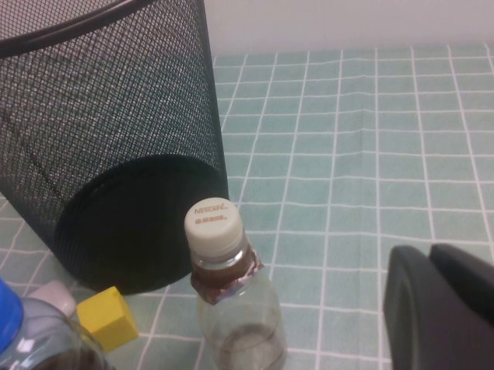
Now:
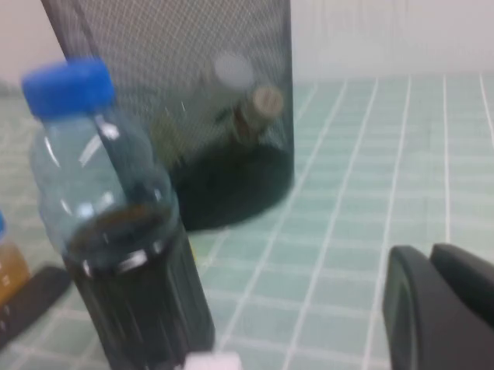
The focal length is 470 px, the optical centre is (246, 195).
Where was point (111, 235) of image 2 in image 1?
out of view
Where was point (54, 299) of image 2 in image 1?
out of view
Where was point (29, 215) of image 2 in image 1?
out of view
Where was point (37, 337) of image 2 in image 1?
out of view
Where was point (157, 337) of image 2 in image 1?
out of view
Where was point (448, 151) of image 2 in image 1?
[381, 233]
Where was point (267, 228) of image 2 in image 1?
hidden
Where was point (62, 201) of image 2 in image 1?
out of view
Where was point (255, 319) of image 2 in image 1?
out of view
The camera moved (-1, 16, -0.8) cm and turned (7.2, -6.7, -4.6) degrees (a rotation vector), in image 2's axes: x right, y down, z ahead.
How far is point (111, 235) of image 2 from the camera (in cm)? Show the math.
Same point in image 1: out of view, so can't triangulate
Depth by eye ≈ 23.6 cm
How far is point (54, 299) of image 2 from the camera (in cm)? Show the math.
Same point in image 1: out of view, so can't triangulate
Depth by eye ≈ 38.9 cm
